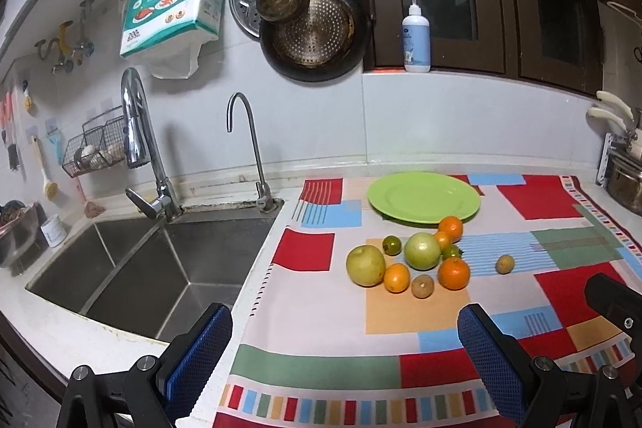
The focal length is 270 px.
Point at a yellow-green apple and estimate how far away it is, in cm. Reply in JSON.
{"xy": [365, 266], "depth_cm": 32.2}
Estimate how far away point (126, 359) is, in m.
0.236
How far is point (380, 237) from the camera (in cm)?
43.4
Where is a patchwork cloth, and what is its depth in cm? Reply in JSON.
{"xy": [312, 313], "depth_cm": 30.8}
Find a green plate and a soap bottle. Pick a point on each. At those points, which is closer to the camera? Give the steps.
Green plate: at (423, 197), depth: about 53.0 cm
Soap bottle: at (416, 43), depth: about 47.2 cm
Comparison: 47.2 < 53.0
Closer to the camera: soap bottle
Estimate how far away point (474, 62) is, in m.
0.529
